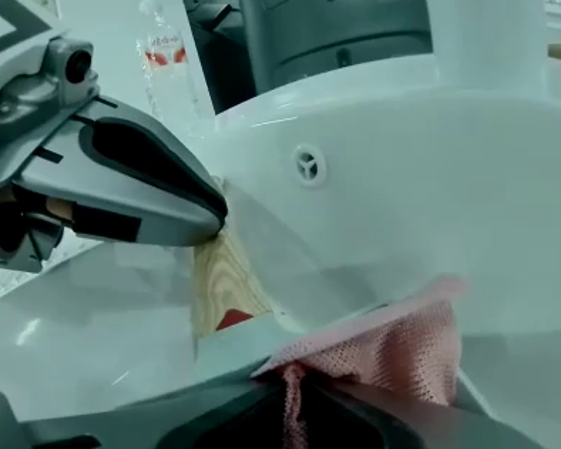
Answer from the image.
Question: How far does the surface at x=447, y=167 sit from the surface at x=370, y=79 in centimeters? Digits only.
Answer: 13

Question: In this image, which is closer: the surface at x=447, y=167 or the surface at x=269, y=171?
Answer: surface at x=447, y=167

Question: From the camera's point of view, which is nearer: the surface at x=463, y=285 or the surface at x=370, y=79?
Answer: surface at x=463, y=285

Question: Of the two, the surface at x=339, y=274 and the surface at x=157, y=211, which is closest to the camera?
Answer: surface at x=157, y=211

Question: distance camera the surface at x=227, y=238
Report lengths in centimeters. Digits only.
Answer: 14

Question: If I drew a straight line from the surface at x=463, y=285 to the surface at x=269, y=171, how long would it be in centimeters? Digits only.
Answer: 14

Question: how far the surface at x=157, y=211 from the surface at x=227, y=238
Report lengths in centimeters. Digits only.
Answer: 5

